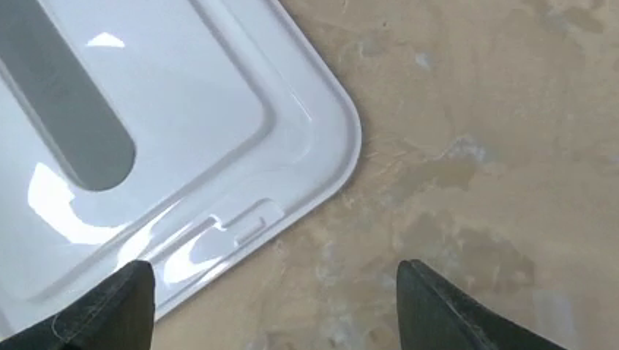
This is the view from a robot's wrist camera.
### Distance of pixel 258,138 from the lens? Measure in mm.
It's 290 mm away.

### the camera and pixel 335,315 more than 500 mm apart? Write 1 for yes and 0 for no.
0

### i need the depth for pixel 6,249
Measure in mm.
294 mm from the camera.

### Depth estimate for pixel 32,217, please. Measure in mm.
Roughly 294 mm.

### Distance of pixel 158,257 from the lens? Measure in mm.
About 288 mm.

### If I'm looking through this camera, how far away is pixel 258,139? Measure in mm.
I'd say 290 mm.

### From this vantage point, how far off is pixel 233,56? Measure in mm.
294 mm, roughly.

